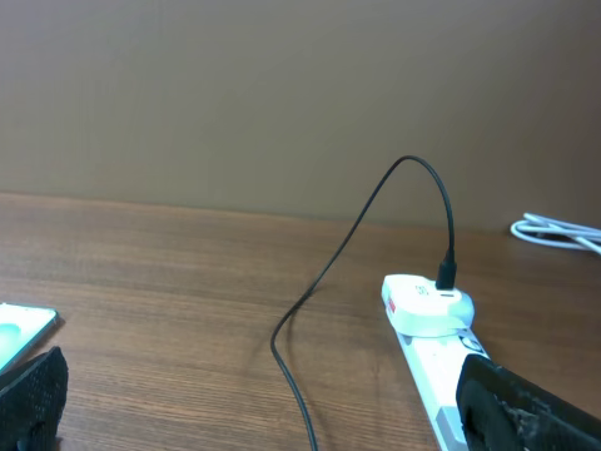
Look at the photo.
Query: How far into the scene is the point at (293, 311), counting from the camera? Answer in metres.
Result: Approximately 0.419 m.
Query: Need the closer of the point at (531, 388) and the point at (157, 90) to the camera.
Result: The point at (531, 388).
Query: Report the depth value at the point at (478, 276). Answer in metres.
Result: Approximately 0.517 m.
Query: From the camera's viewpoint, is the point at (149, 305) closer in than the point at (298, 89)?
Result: Yep.
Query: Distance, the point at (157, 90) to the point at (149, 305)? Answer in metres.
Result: Approximately 0.318 m.
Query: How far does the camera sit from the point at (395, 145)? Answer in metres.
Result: Approximately 0.590 m.
